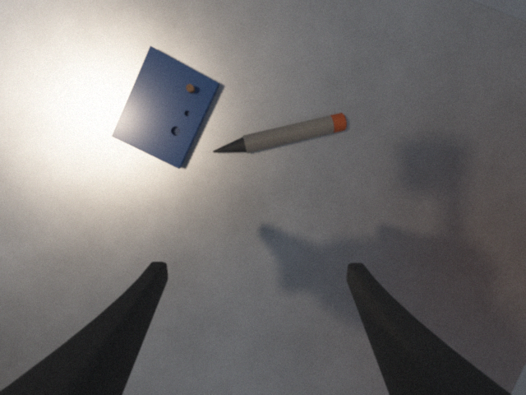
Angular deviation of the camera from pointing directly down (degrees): 12
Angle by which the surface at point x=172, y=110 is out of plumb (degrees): 90
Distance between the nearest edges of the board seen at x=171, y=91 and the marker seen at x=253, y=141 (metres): 0.02
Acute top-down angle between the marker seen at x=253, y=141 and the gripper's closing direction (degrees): 13
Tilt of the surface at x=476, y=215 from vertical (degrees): 90
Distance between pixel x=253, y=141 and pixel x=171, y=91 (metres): 0.07
